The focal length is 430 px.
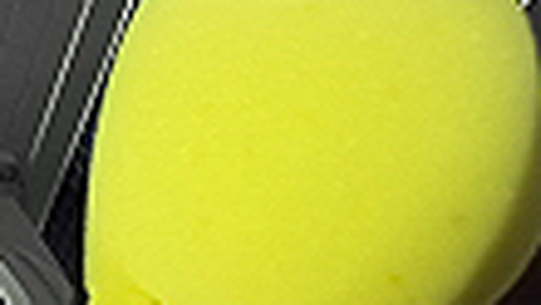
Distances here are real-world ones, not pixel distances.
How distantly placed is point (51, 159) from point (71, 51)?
0.947 ft

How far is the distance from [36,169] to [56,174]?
5.1cm

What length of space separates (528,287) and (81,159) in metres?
0.992

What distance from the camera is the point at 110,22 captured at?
1.048 metres

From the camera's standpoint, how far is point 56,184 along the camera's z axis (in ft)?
3.666

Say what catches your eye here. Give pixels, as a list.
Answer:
- sponge [327, 154]

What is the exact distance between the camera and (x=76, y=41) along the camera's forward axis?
107.3 cm

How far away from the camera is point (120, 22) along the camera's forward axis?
102.9 centimetres

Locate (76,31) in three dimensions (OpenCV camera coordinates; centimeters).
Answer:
(-49.2, -30.5, 106.8)

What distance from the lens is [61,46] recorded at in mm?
1070

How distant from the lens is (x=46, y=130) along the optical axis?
107.3cm

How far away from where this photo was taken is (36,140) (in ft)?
3.505

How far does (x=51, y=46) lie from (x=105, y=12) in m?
0.162

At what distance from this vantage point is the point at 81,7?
108.2cm

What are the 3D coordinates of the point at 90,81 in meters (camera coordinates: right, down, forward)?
(-0.466, -0.185, 1.091)
